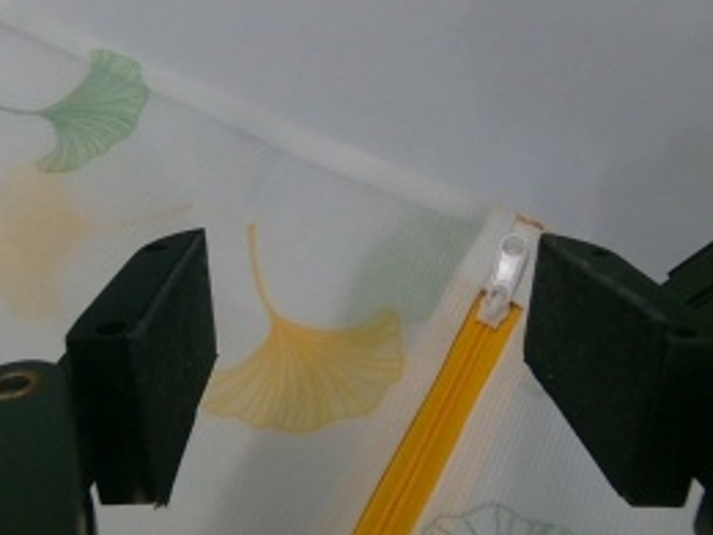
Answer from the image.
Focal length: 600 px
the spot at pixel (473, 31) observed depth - 23 centimetres
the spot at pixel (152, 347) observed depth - 8 centimetres
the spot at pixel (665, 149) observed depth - 20 centimetres
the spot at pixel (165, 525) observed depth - 13 centimetres
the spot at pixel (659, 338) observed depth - 8 centimetres
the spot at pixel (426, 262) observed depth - 17 centimetres
